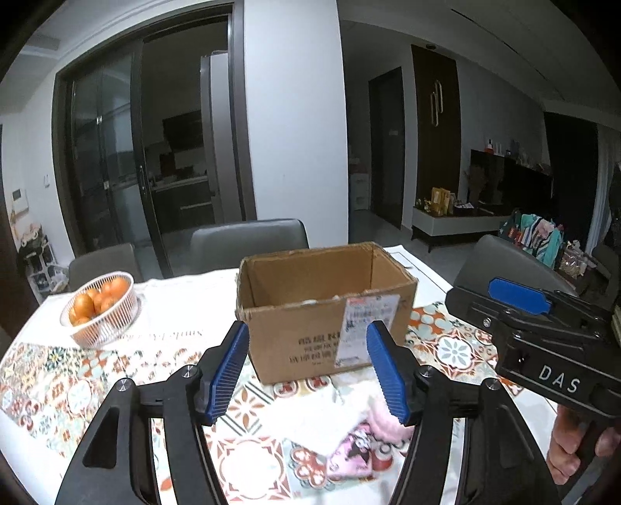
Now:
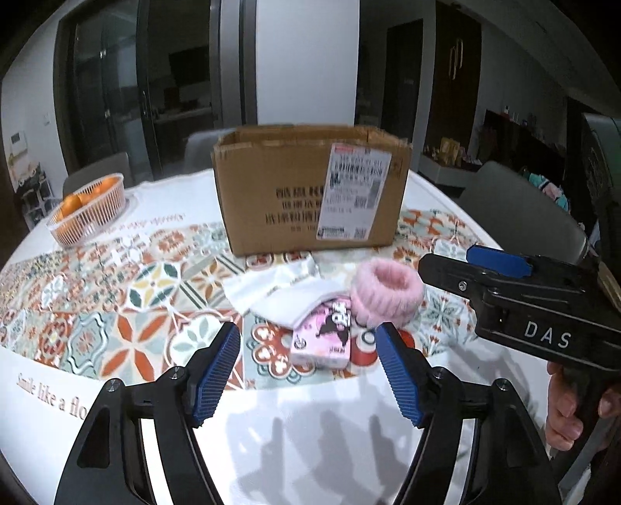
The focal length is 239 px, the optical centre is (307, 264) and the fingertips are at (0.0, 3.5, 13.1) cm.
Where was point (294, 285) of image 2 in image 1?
[321, 415]
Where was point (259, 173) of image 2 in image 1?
[282, 328]
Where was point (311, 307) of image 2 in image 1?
[340, 440]
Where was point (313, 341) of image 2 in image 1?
[343, 464]
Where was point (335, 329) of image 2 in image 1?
[359, 452]
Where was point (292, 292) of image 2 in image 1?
[321, 425]
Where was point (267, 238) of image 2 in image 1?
[291, 371]
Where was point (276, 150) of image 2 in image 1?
[297, 311]
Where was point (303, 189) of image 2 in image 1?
[322, 336]
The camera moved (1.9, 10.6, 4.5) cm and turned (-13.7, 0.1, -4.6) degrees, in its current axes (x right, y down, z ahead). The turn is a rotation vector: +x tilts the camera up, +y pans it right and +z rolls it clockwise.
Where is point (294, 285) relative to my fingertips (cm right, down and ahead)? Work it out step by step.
Same point in image 1: (321, 415)
Lens distortion: too large to triangulate
Depth by eye ≈ 26.5 cm
Right of the camera = (x − centre x) × depth / focal length = (294 − 307) × 26.5 / 239 = -1.4 cm
Down from the camera = (y − centre y) × depth / focal length = (285 − 264) × 26.5 / 239 = 2.3 cm
From the fingertips = (right, down, depth) − fingertips = (-1.4, 2.3, 26.5) − (0.0, 3.5, 13.1) = (-1.4, -1.2, 13.4) cm
Between the fingers? no
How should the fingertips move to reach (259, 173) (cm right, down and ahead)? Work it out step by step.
Same point in image 1: (282, 328)
Lens distortion: too large to triangulate
Depth by eye ≈ 24.2 cm
Right of the camera ≈ -5.3 cm
Down from the camera ≈ -9.9 cm
From the fingertips = (right, down, depth) − fingertips = (-5.3, -9.9, 24.2) − (0.0, 3.5, 13.1) = (-5.3, -13.4, 11.1) cm
Between the fingers? no
